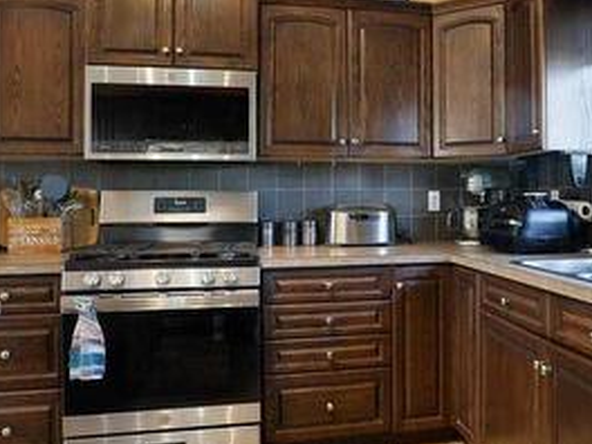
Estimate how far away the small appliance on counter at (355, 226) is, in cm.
278.7
